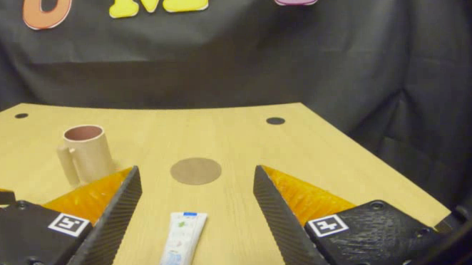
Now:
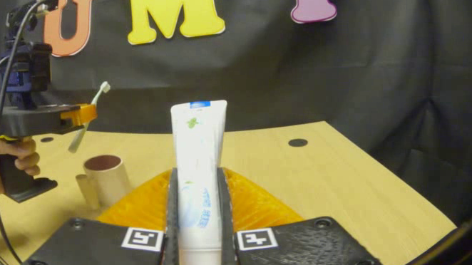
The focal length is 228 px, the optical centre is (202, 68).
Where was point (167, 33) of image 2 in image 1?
[150, 7]
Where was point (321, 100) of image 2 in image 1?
[297, 82]
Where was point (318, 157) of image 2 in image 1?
[297, 136]
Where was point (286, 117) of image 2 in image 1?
[263, 96]
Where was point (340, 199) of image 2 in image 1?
[322, 172]
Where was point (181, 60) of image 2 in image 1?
[162, 35]
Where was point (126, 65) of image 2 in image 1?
[106, 38]
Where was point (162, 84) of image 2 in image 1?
[141, 58]
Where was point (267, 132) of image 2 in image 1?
[245, 110]
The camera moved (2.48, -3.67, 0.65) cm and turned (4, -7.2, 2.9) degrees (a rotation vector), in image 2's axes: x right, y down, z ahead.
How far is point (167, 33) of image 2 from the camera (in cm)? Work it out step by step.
Same point in image 1: (150, 7)
Lens distortion: too large to triangulate
Depth by eye ≈ 77.5 cm
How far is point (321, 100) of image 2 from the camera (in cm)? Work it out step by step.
Same point in image 1: (297, 82)
Lens distortion: too large to triangulate
Depth by eye ≈ 64.2 cm
